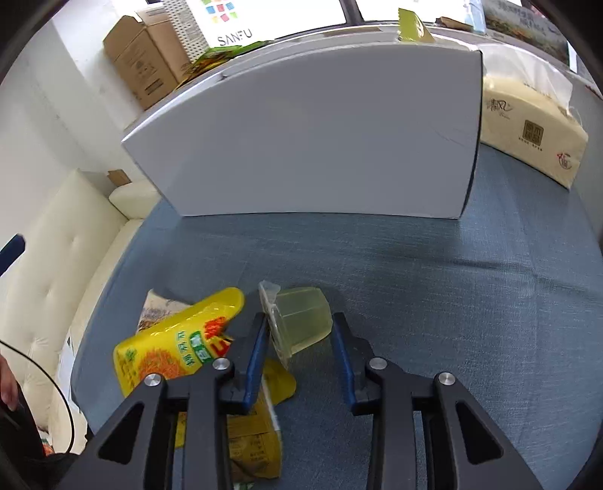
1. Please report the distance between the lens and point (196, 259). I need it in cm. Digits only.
20.0
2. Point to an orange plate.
Not in view.
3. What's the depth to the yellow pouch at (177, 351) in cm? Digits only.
11.5
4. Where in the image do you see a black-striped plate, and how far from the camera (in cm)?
Black-striped plate not found.
